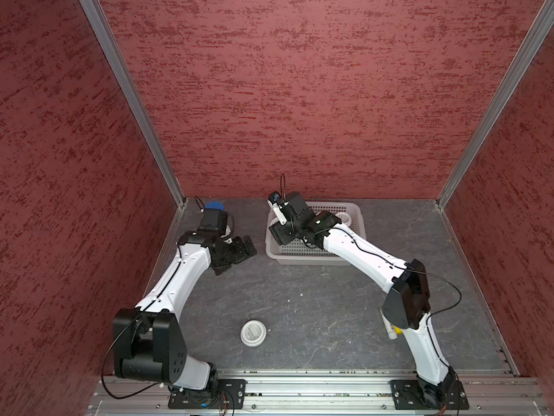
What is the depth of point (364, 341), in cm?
85.2
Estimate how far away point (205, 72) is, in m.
0.85
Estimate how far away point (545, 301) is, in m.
0.75
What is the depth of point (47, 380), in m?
0.61
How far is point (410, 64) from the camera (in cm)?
82.7
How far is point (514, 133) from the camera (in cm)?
86.5
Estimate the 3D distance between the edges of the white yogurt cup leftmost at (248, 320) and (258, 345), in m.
0.08
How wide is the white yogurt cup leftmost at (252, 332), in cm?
7.6
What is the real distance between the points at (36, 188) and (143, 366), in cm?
46.0
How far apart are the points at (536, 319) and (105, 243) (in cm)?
125.3
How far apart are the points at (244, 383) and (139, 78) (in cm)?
98.0
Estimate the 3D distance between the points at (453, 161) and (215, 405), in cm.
119.0
